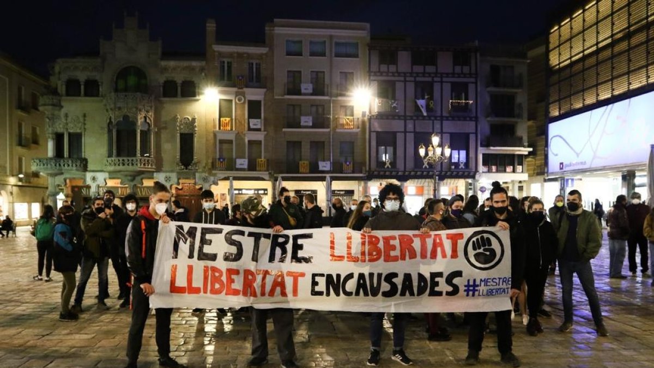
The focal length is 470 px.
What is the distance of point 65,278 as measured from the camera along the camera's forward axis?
25.0ft

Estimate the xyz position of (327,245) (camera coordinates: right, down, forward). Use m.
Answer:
(0.01, 0.79, 6.11)

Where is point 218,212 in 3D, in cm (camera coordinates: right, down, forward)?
(-203, 53, 877)

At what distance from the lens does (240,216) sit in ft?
25.5

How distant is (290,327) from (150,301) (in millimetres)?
1688

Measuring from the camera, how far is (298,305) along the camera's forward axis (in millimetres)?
5898

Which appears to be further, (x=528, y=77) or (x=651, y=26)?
(x=528, y=77)

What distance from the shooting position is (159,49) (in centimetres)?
3622

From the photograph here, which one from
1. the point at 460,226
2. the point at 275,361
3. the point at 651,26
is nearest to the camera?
the point at 275,361

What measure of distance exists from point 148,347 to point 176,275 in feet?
4.22

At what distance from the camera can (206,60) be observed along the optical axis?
37219 mm

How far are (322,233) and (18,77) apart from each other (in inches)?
1750

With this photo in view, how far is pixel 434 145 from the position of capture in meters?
23.6

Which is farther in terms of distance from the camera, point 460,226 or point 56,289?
point 56,289

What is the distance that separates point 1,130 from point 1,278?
3269cm

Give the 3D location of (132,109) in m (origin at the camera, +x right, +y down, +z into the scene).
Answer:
(-14.64, -5.57, 35.31)

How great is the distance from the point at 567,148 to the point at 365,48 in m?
18.7

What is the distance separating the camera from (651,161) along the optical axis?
451 inches

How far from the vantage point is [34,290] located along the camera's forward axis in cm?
1029

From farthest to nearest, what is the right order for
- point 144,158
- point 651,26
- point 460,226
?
point 144,158 → point 651,26 → point 460,226

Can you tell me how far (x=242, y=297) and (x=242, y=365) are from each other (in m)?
0.80

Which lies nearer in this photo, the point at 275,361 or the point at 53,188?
the point at 275,361

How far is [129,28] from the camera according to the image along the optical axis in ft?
118
